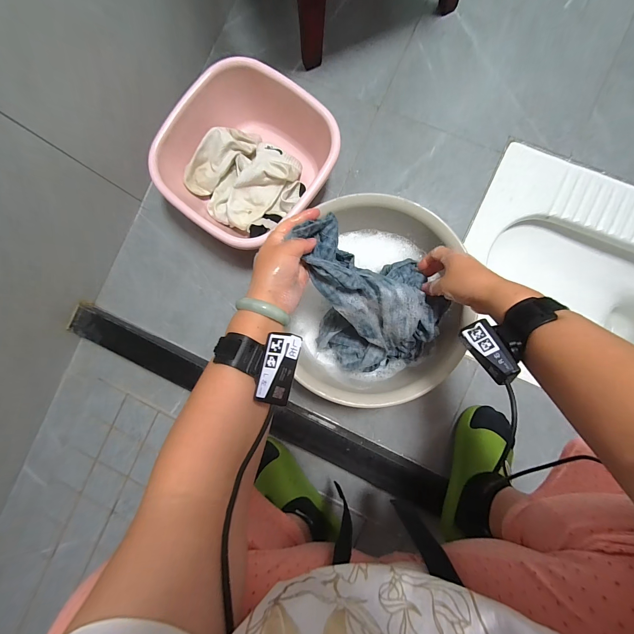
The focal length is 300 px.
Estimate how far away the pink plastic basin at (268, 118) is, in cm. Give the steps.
Edge pixels: (296, 83), (188, 219)
True size ≈ 33.8 cm
Size in pixels = sqrt((296 - 188)^2 + (219 - 83)^2) = 174 px
Distance = focal length * true size / size in pixels = 300 * 33.8 / 174 = 58.3 cm
